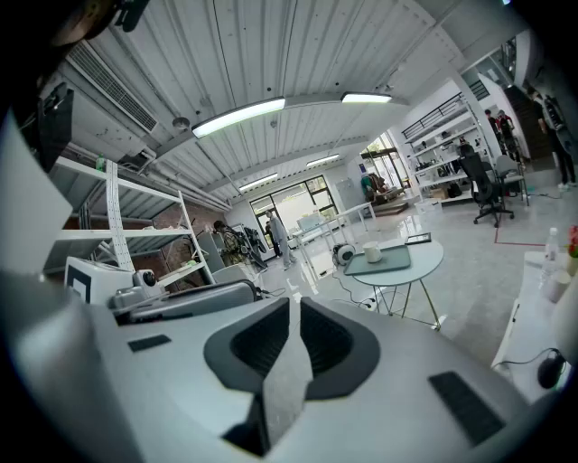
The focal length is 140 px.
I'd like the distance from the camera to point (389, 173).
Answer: Roughly 458 cm
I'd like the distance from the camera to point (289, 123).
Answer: Roughly 234 cm
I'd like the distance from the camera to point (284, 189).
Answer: Roughly 452 cm
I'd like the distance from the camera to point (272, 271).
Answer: Roughly 360 cm
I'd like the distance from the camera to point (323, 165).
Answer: Roughly 459 cm
